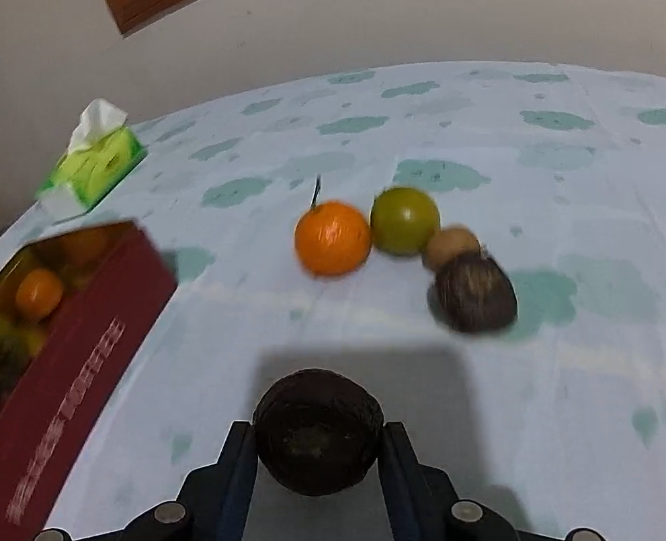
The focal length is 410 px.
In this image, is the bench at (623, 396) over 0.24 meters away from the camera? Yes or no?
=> no
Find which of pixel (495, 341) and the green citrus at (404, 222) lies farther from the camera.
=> the green citrus at (404, 222)
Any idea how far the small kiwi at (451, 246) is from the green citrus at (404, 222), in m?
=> 0.027 meters
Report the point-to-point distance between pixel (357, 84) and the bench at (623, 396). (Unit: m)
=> 0.465 meters
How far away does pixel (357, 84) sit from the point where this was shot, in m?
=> 0.487 meters
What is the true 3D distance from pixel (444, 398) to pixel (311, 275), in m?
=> 0.103 meters
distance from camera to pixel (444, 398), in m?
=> 0.147 meters
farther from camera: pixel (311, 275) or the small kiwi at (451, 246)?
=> pixel (311, 275)
